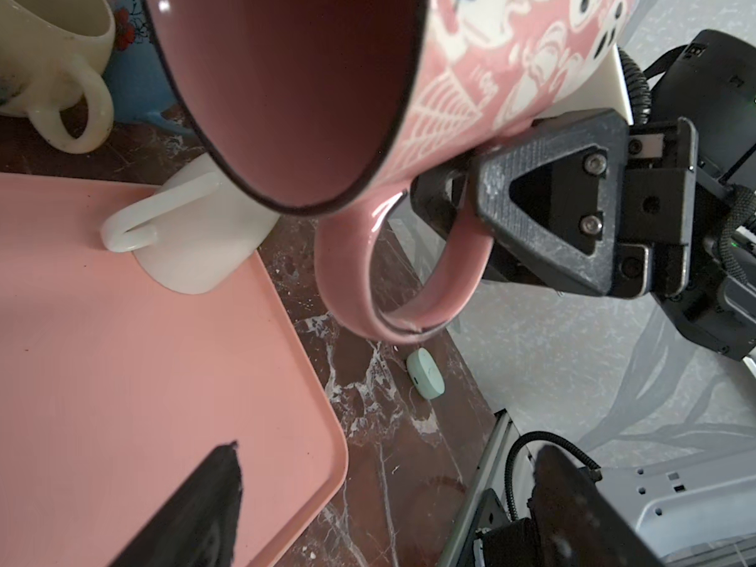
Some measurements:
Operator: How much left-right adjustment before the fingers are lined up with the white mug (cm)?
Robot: 12.8 centimetres left
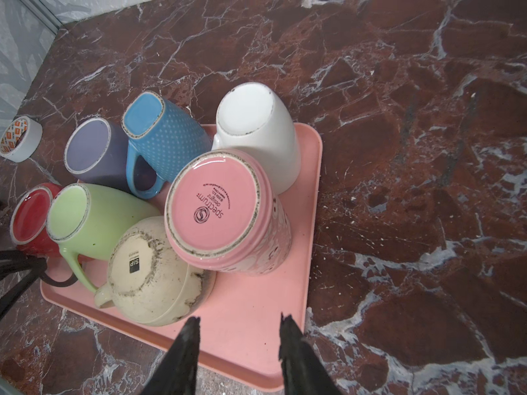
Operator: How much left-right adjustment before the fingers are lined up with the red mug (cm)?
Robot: 24.7 centimetres left
